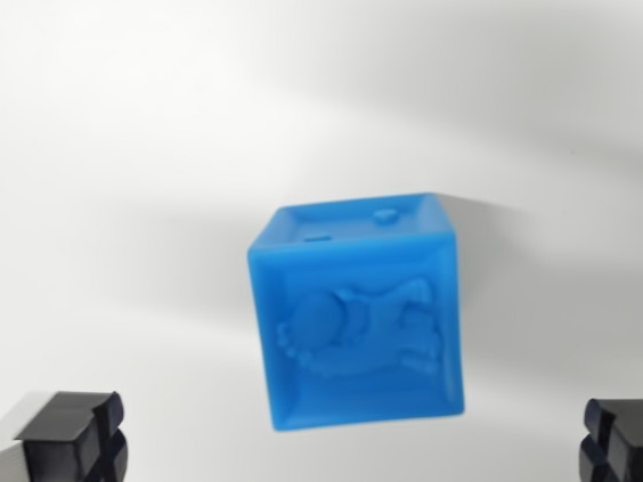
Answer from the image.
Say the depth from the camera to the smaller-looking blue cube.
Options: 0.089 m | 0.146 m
0.146 m
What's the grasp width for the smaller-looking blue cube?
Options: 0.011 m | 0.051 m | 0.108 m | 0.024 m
0.051 m
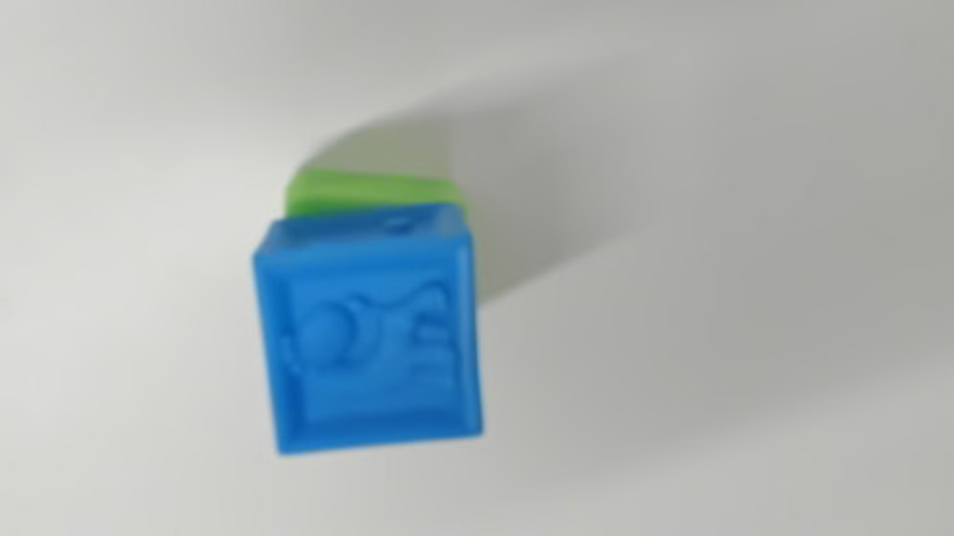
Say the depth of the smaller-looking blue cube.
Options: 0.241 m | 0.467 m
0.241 m
